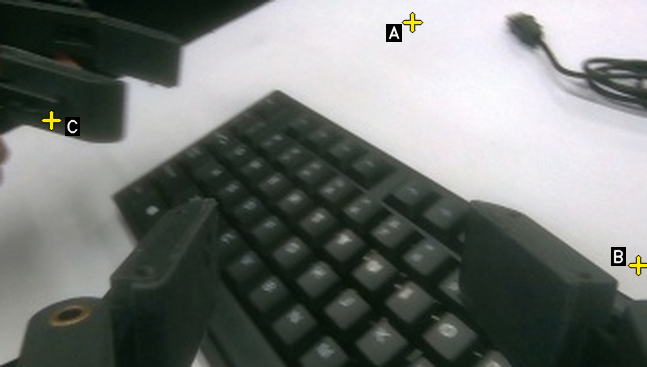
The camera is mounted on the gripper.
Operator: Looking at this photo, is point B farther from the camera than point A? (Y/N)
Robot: N.
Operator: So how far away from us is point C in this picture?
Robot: Somewhere near 181 mm.
